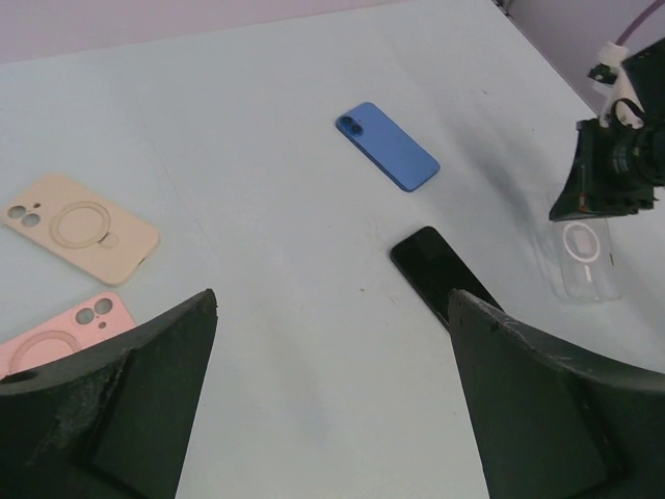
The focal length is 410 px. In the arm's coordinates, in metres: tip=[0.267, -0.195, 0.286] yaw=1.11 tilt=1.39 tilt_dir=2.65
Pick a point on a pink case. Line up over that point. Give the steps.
Pink case: pixel (62, 333)
Where the gripper would land: (285, 408)
Gap right in the image ~ -0.208 m
Gap up in the image ~ 0.060 m
Image right, in the arm's axes = (cos(yaw), sin(yaw)) = (cos(1.11), sin(1.11)) = (0.445, 0.896)
Image up, in the arm's axes = (-sin(yaw), cos(yaw)) = (-0.896, 0.445)
Move = gap right * image right + gap up * image up = -0.208 * (0.445, 0.896) + 0.060 * (-0.896, 0.445) = (-0.146, -0.160) m
New position = tip + move = (0.267, -0.195) + (-0.146, -0.160) = (0.121, -0.355) m
Distance to move = sqrt((-0.146)**2 + (-0.160)**2) = 0.217 m
Lined up to begin with (within 0.02 m)? 0.217 >= 0.02, so no
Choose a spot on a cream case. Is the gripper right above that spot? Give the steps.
Cream case: pixel (82, 230)
Where the gripper would land: (285, 408)
Gap right in the image ~ -0.221 m
Gap up in the image ~ 0.169 m
Image right, in the arm's axes = (cos(yaw), sin(yaw)) = (cos(1.11), sin(1.11)) = (0.445, 0.896)
Image up, in the arm's axes = (-sin(yaw), cos(yaw)) = (-0.896, 0.445)
Move = gap right * image right + gap up * image up = -0.221 * (0.445, 0.896) + 0.169 * (-0.896, 0.445) = (-0.250, -0.123) m
New position = tip + move = (0.267, -0.195) + (-0.250, -0.123) = (0.017, -0.318) m
Distance to move = sqrt((-0.250)**2 + (-0.123)**2) = 0.279 m
Lined up (within 0.02 m)? 0.279 >= 0.02, so no
